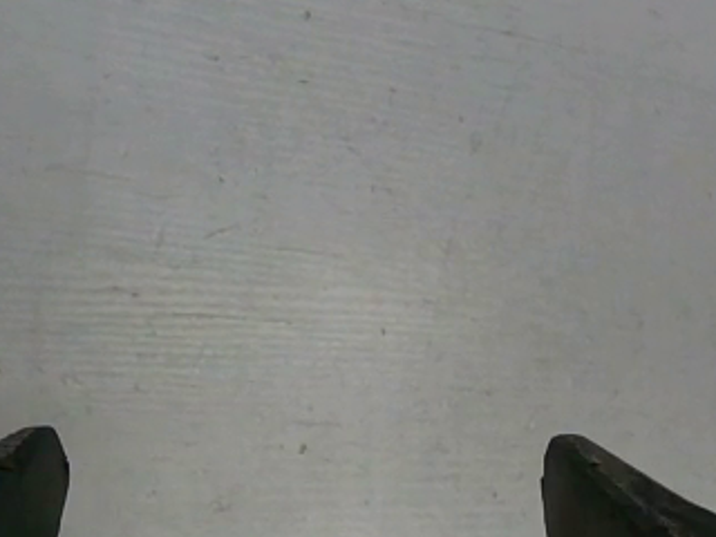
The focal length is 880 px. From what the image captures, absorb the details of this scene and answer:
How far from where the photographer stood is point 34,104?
0.257m

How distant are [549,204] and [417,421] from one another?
0.295 ft

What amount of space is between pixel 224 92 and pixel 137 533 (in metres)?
0.137

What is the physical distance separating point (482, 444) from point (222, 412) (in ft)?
0.290

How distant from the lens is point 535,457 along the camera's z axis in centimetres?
29.8

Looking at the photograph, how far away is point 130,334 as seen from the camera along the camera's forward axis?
0.258 metres

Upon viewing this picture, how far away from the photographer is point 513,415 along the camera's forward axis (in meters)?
0.297

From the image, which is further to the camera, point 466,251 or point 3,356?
point 466,251

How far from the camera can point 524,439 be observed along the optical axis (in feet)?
0.975

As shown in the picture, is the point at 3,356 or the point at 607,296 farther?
the point at 607,296

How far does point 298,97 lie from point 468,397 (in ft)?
0.368

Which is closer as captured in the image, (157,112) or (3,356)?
(3,356)

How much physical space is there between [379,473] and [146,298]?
9.2 centimetres

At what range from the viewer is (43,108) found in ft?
0.847

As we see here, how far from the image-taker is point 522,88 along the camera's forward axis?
31.4cm

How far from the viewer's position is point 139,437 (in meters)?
0.255

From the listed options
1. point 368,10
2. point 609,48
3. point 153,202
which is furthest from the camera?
point 609,48

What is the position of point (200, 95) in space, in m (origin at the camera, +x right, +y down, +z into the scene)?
(-0.048, -0.053, 0.274)

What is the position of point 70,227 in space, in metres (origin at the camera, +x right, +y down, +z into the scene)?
(-0.084, -0.012, 0.256)

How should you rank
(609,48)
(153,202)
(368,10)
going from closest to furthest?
(153,202) → (368,10) → (609,48)

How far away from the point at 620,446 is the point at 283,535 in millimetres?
126

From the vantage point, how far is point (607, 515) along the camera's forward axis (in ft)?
0.369

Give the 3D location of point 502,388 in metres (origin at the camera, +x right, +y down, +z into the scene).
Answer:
(0.049, 0.041, 0.297)
